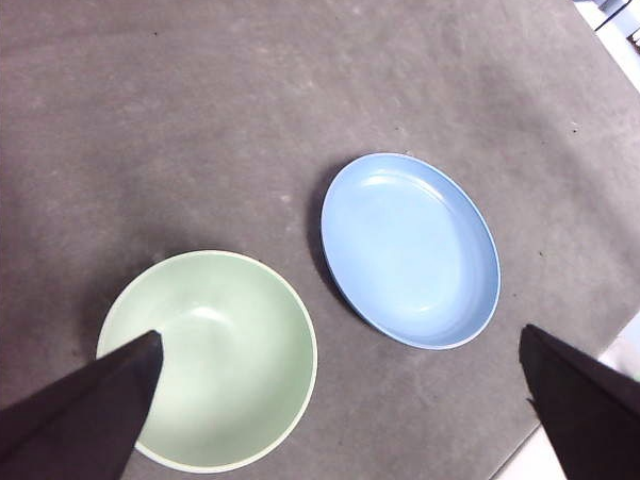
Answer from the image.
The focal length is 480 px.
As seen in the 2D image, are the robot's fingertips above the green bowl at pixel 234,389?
Yes.
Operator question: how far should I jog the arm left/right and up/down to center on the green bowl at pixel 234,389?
Move 3.1 inches left and 6.3 inches down to align with the green bowl at pixel 234,389.
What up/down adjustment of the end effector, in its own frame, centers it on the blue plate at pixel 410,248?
For the arm to point straight at the blue plate at pixel 410,248, its up/down shift in the tool frame is 4.7 inches down.
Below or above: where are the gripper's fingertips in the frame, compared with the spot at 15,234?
The gripper's fingertips appear below the spot at 15,234 in the frame.
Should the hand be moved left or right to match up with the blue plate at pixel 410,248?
Right, as far as I can tell.
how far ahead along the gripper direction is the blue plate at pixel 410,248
13.3 inches.
